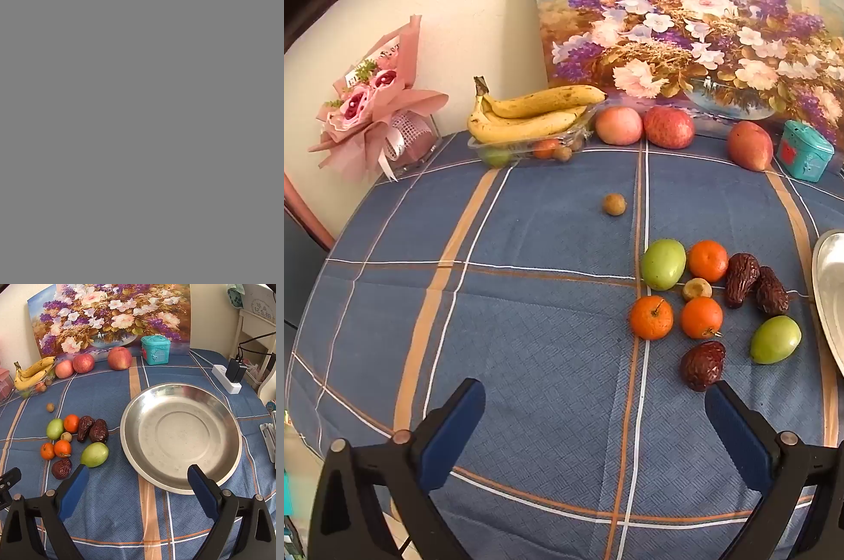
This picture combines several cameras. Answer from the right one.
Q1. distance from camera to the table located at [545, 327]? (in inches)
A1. About 9.2 in from the camera.

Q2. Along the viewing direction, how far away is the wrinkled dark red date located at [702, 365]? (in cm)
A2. 16.4 cm, roughly.

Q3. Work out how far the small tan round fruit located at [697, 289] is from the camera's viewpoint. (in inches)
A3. Somewhere near 8.1 in.

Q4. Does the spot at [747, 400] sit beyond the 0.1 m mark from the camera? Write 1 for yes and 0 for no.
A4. 1

